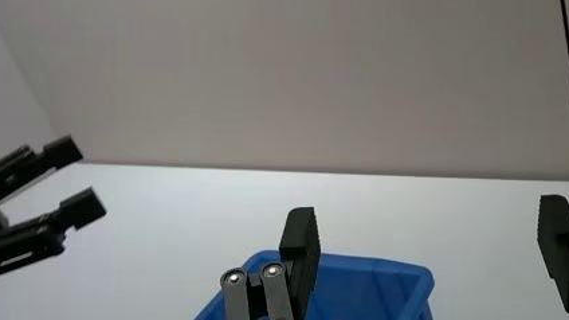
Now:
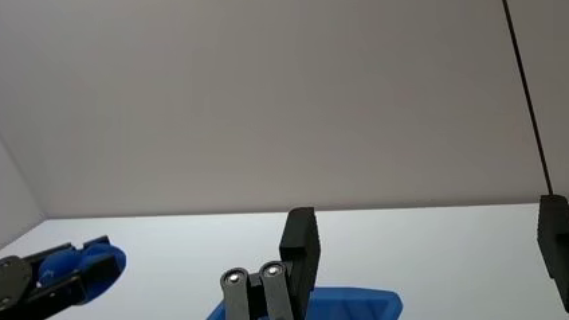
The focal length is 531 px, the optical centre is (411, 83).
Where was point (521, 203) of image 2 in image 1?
[560, 181]
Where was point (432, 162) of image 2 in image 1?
[466, 132]
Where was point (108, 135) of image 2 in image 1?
[136, 85]
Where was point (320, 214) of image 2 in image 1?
[346, 178]
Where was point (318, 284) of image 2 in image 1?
[344, 250]
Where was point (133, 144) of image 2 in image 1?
[161, 96]
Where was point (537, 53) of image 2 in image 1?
out of view
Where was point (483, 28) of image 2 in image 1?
out of view
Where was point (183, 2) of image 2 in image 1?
out of view
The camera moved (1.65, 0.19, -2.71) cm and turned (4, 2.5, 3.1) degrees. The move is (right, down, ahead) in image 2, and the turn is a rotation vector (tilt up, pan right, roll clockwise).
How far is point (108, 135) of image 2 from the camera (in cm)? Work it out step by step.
Same point in image 1: (136, 85)
Lens distortion: small
Without the rotation = (136, 85) rotated by (-4, -2.5, -3.1) degrees = (106, 139)
Disparity in y = 139 - 135 = 4 px, too small to triangulate
Depth by eye ≈ 83.4 cm
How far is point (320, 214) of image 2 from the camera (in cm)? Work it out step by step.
Same point in image 1: (346, 178)
Lens distortion: small
Without the rotation = (346, 178) rotated by (-4, -2.5, -3.1) degrees = (328, 222)
Disparity in x = 328 - 320 = 8 px, too small to triangulate
Depth by eye ≈ 70.7 cm
